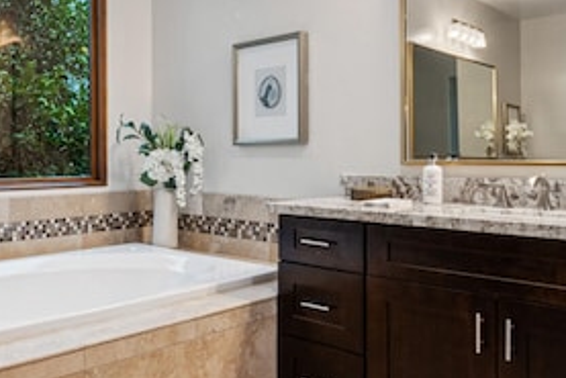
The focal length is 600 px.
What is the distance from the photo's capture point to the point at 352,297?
2.32m

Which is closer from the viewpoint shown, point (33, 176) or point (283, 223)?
point (283, 223)

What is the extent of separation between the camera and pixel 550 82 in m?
2.42

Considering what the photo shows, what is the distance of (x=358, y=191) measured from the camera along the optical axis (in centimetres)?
268

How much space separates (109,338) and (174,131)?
1.81 m

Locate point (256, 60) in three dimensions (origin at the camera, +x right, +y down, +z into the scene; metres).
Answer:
(-0.16, -0.68, 3.20)

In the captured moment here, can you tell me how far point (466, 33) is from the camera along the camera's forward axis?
8.55 feet

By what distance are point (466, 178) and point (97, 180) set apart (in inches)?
78.5

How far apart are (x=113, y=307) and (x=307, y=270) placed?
79 cm

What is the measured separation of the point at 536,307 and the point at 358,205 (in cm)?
67

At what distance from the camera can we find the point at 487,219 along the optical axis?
201cm

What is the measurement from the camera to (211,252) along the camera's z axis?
3.44 meters

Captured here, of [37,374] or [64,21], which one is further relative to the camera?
[64,21]

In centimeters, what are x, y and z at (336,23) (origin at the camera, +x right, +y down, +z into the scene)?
(23, -79, 295)

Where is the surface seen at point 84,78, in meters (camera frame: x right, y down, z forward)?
(-1.18, -0.66, 3.40)

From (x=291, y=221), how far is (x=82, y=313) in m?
0.93

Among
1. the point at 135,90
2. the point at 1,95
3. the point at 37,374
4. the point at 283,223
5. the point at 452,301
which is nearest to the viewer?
the point at 37,374

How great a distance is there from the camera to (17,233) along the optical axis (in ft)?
9.67

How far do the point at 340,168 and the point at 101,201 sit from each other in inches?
55.3

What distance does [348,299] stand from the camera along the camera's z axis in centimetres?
233

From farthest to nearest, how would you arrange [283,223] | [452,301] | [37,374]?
[283,223], [452,301], [37,374]

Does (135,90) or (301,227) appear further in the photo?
(135,90)

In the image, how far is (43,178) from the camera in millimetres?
3186
